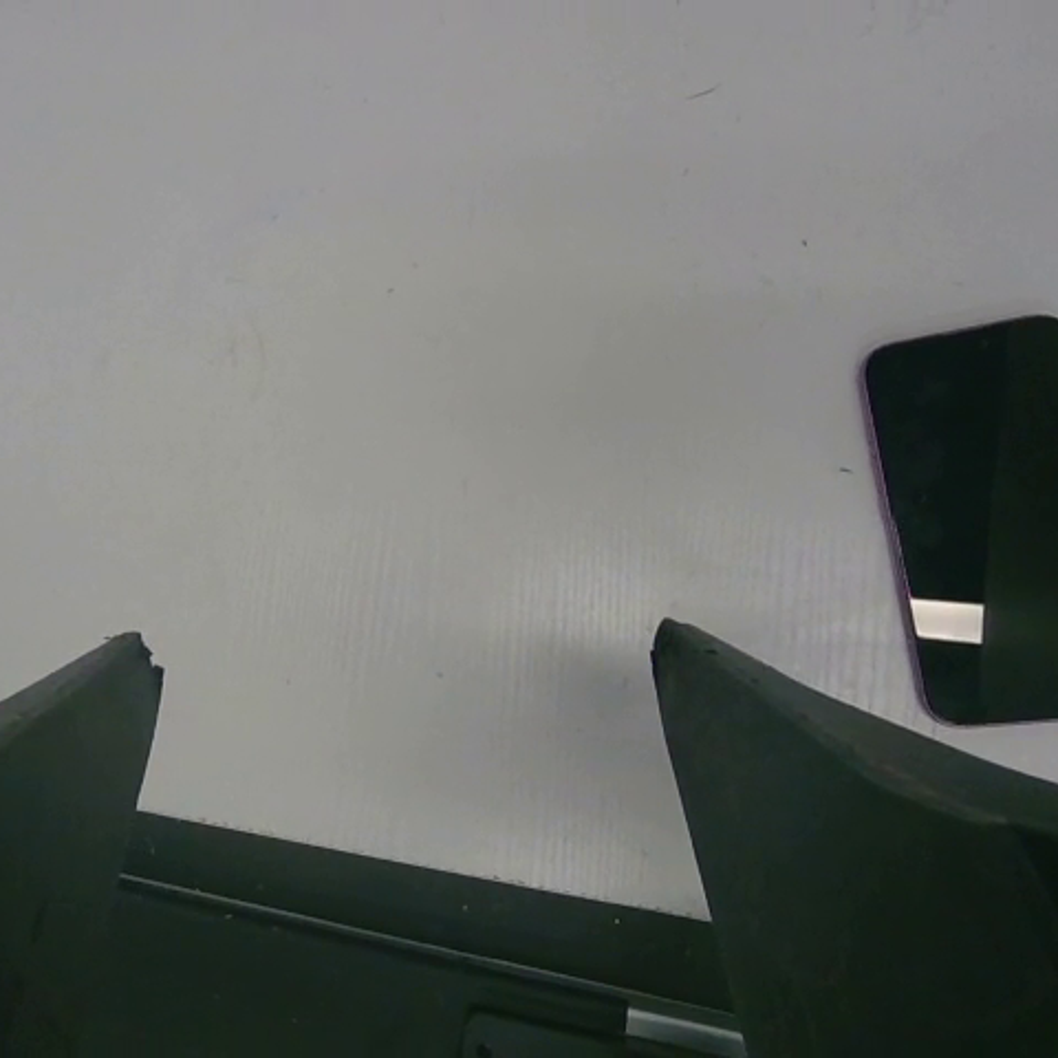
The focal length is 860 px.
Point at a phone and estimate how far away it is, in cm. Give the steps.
Pixel: (979, 413)
Endpoints: (965, 331), (1039, 718)
Span in pixels = sqrt((1039 - 965)^2 + (718 - 331)^2) = 394 px
True span ≈ 14.4 cm
Distance from the camera = focal length * true span / span in pixels = 860 * 14.4 / 394 = 31.4 cm
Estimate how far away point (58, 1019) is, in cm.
10.6
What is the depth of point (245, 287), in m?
0.43
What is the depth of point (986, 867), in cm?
6.3
